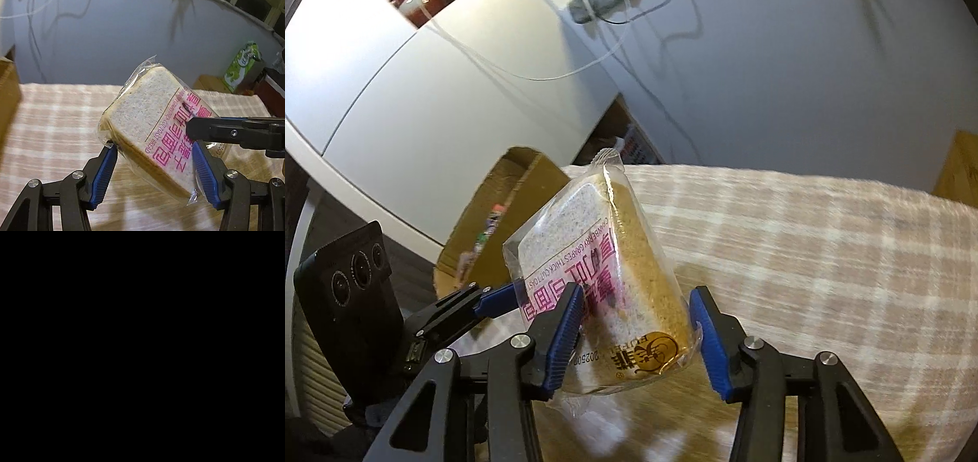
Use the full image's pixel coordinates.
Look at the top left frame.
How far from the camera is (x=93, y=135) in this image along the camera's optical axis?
0.210 meters

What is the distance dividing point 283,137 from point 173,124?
0.079 m

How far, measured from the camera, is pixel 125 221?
150 millimetres

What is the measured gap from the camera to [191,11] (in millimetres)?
546

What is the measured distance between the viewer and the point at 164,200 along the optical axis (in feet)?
0.579

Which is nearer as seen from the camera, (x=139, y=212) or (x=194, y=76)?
(x=139, y=212)

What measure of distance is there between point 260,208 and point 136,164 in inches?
3.28

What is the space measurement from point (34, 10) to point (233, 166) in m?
0.768

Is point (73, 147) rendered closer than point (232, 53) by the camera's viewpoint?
Yes

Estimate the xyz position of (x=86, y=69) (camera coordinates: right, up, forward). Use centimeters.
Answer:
(-26.3, 20.6, 68.9)

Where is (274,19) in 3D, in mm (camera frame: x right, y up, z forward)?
(1649, 1180, 1215)

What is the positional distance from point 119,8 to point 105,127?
0.570 meters

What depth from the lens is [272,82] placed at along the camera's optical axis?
0.688 metres

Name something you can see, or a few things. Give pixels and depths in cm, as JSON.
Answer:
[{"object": "plaid tablecloth", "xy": [54, 127], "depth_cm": 20.0}, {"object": "green carton", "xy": [241, 67], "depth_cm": 72.7}]

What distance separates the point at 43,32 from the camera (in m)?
0.495

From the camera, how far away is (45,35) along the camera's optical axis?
0.509 m

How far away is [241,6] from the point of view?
46.29 inches

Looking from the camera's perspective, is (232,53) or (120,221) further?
(232,53)
